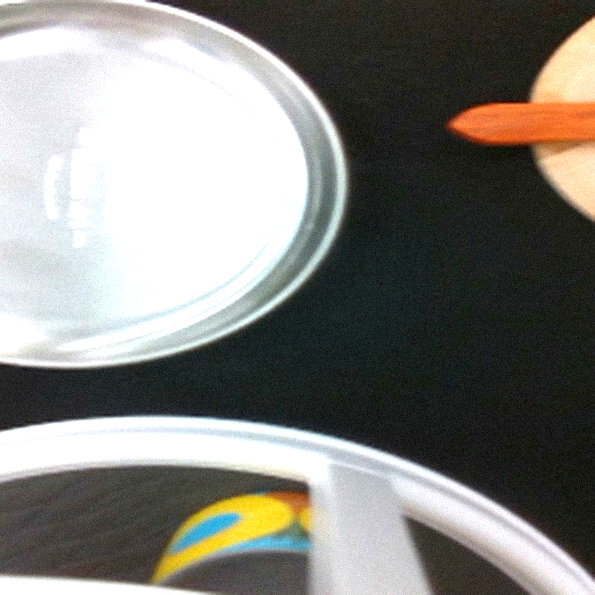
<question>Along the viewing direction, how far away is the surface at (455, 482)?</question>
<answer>Around 28.4 cm.</answer>
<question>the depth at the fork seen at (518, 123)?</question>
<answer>Around 29.3 cm.</answer>
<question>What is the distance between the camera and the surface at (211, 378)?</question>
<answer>Around 30.9 cm.</answer>
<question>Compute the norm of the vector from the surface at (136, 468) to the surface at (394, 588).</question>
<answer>Around 12.6 cm.</answer>
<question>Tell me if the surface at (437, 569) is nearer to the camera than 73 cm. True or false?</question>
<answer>True.</answer>
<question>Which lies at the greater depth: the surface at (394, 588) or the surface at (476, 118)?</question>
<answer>The surface at (476, 118).</answer>
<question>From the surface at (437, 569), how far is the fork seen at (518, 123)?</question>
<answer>Around 20.0 cm.</answer>
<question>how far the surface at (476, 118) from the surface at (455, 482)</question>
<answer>Around 16.0 cm.</answer>
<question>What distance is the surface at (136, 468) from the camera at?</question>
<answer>Around 30.0 cm.</answer>
